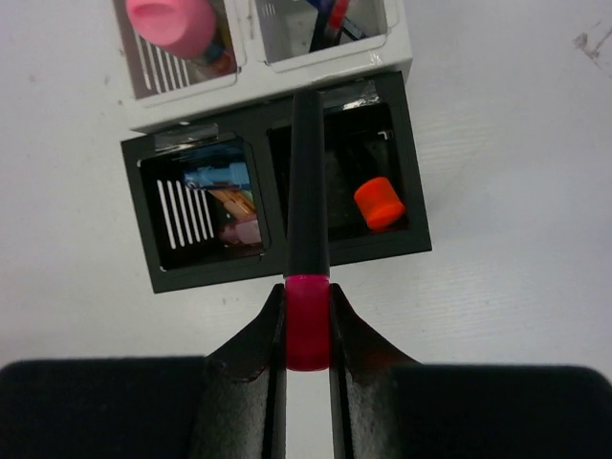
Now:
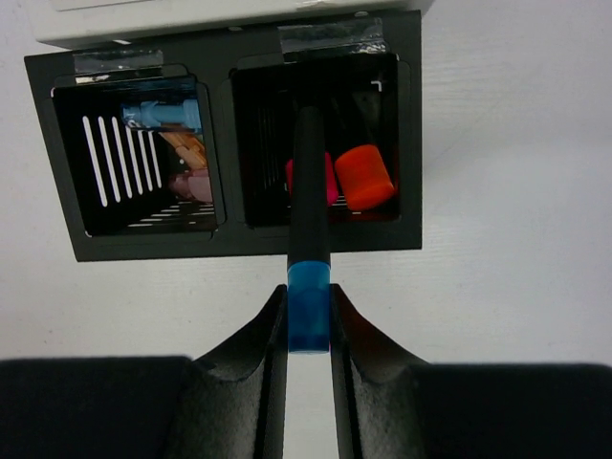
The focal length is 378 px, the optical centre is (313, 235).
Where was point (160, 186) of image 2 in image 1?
[212, 236]
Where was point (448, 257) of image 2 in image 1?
[469, 276]
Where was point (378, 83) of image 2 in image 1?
[383, 133]
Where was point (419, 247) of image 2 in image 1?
[429, 248]
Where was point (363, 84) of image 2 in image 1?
[372, 135]
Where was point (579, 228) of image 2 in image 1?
[588, 235]
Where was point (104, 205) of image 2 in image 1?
[173, 248]
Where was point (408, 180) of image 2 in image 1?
[412, 195]
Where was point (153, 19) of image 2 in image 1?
[210, 103]
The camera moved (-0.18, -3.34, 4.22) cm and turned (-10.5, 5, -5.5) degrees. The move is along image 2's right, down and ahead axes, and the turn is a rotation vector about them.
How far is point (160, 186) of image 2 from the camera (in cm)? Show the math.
Same point in image 1: (212, 236)
Lens distortion: small
Corrected for the turn = (212, 236) rotated by (10.5, -5, 5.5) degrees = (177, 153)
Disparity in y = 153 - 186 = -33 px
Pixels from centre = 153 - 235 = -82 px
Depth = (focal length * move down - pixels from centre * move ahead) / disparity = (378 * (-3.34) - (-82) * 4.22) / (-33) = (-1262.52 - (-346.04)) / (-33) = -916.48 / (-33) = 27.8 cm
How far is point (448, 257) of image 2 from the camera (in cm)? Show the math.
Same point in image 1: (469, 276)
Lens distortion: small
Corrected for the turn = (469, 276) rotated by (10.5, -5, 5.5) degrees = (430, 219)
Disparity in y = 219 - 257 = -38 px
Pixels from centre = 219 - 235 = -16 px
Depth = (focal length * move down - pixels from centre * move ahead) / disparity = (378 * (-3.34) - (-16) * 4.22) / (-38) = (-1262.52 - (-67.52)) / (-38) = -1195 / (-38) = 31.4 cm
